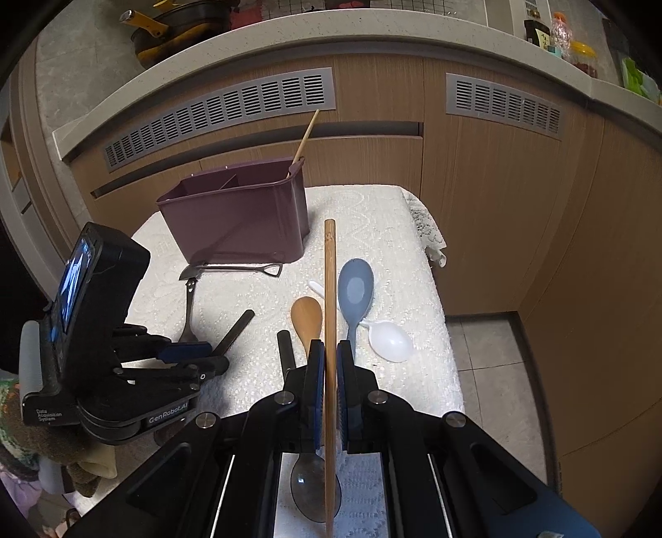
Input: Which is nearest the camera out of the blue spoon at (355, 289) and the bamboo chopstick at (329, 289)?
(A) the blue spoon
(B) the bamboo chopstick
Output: (B)
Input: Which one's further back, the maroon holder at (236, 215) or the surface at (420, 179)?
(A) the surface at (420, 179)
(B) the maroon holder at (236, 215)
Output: (A)
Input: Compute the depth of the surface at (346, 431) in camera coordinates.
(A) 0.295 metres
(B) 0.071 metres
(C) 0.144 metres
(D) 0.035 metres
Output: (B)
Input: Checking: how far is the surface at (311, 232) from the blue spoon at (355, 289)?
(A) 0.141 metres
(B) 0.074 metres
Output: (A)
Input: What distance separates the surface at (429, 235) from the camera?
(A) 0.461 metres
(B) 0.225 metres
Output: (A)
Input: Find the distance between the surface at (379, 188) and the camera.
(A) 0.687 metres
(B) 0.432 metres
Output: (B)
